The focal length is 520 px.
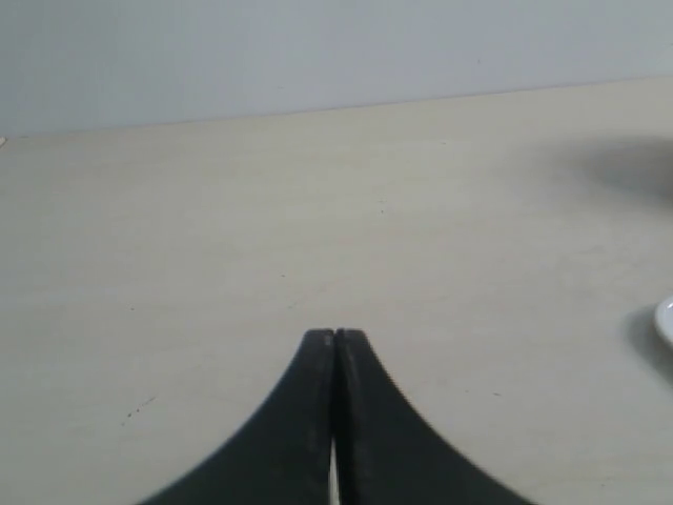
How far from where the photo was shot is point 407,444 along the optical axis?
0.238 ft

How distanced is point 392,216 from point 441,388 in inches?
7.32

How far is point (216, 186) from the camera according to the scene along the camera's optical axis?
53.0 cm

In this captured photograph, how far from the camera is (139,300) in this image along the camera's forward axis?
0.398 metres

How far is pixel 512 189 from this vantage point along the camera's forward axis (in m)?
0.487

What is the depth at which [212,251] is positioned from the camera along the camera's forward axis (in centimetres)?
44.0

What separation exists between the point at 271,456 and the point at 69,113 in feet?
2.257

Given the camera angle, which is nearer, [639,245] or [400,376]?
[400,376]

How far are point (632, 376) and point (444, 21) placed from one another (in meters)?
0.460

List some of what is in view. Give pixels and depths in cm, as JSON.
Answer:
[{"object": "tray", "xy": [665, 321], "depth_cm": 34.1}]

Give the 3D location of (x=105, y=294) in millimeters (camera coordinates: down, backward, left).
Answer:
(51, -407, 178)

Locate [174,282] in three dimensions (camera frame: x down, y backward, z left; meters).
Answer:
(0.042, -0.412, 0.127)

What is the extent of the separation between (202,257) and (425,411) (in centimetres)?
22.7

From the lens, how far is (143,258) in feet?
1.446

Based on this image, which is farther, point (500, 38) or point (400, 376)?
point (500, 38)

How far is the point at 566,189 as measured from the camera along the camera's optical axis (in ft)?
1.576

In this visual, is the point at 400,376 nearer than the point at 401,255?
Yes

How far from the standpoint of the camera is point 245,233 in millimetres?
460
